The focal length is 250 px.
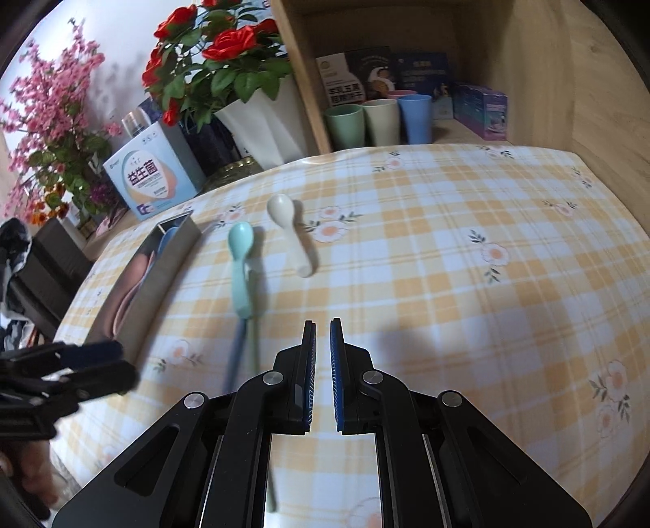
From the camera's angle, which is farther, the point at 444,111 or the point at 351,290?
the point at 444,111

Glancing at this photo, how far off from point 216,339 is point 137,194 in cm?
63.6

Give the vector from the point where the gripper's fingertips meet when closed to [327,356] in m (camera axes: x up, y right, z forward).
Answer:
(-0.028, 0.004, 0.050)

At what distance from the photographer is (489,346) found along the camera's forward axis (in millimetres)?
144

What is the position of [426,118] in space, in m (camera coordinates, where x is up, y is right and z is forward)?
(0.295, 0.206, 0.394)

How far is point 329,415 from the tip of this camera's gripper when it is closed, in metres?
0.064

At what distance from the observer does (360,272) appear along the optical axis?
0.228 m

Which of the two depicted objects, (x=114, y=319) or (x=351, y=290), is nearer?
(x=351, y=290)

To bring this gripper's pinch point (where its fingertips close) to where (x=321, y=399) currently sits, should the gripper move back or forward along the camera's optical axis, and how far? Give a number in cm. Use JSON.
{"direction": "forward", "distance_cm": 2.8}

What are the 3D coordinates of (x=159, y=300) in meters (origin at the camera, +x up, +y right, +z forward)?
(-0.040, -0.208, 0.275)

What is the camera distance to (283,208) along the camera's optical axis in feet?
1.031

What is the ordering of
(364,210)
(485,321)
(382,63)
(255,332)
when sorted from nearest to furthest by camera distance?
1. (485,321)
2. (255,332)
3. (364,210)
4. (382,63)

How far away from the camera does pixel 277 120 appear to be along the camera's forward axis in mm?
372

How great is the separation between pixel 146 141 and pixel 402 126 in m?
0.602

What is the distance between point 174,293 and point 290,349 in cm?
25.8

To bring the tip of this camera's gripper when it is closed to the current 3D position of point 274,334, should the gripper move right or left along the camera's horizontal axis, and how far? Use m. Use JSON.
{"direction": "left", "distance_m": 0.040}

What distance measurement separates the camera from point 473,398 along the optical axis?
126mm

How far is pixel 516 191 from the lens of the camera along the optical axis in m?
0.247

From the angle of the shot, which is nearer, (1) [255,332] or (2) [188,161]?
(1) [255,332]

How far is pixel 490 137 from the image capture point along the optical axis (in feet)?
1.335

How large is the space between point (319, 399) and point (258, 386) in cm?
10.0

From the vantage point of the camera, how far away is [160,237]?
368mm

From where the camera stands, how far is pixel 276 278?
0.251m

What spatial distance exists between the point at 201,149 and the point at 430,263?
68.3cm

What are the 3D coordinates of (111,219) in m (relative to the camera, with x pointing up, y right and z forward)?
(0.217, -0.906, 0.789)

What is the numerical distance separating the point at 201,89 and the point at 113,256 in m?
0.442

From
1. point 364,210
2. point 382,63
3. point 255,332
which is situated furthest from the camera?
point 382,63
